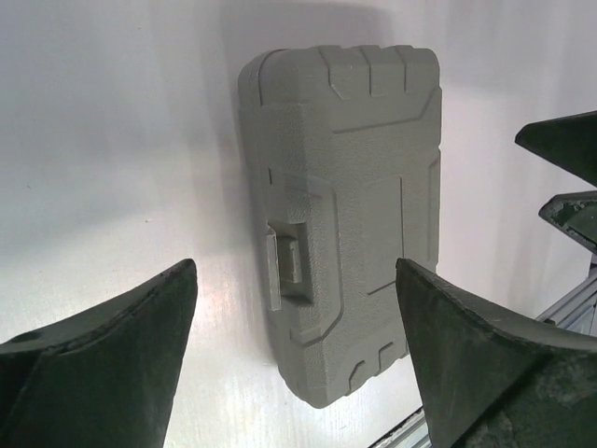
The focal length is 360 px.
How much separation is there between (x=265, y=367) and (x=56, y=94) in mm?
188

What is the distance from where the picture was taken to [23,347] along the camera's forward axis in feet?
0.206

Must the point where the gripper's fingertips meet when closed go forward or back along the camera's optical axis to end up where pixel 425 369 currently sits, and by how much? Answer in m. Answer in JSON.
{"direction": "back", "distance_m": 0.033}

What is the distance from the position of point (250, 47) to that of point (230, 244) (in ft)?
0.343

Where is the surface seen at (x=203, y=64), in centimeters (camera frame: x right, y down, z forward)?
(-4.7, -7.7, 17.4)

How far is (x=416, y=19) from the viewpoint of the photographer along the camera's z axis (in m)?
0.250

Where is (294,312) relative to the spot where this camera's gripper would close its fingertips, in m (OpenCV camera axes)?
(-0.001, 0.027, 0.040)

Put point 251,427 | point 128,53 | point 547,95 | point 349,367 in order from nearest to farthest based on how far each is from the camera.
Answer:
point 128,53, point 349,367, point 251,427, point 547,95

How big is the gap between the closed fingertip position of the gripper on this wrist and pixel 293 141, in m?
0.056

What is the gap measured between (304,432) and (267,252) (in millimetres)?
172

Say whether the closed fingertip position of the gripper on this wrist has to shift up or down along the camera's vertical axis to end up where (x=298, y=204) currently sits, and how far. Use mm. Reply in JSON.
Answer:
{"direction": "up", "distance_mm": 28}

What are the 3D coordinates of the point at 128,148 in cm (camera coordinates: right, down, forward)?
(-7.8, -3.4, 16.3)

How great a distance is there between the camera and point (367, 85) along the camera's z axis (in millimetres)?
175

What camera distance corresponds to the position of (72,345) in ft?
0.224

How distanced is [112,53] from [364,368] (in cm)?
21.0

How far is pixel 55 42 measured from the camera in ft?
0.460

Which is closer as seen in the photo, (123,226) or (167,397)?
(167,397)

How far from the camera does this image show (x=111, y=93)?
0.155 m

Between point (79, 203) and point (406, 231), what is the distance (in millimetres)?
170

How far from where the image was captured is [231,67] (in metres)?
0.183

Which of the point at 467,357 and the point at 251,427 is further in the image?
the point at 251,427

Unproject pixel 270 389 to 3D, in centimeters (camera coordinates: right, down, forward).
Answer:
(-2.0, 11.1, 24.4)

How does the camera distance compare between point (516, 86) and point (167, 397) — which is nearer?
point (167, 397)

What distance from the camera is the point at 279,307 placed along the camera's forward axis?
17.9cm

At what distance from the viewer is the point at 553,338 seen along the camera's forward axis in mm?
70

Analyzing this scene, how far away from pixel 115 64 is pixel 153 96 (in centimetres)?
1.9

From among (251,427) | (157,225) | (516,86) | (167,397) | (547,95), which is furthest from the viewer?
(547,95)
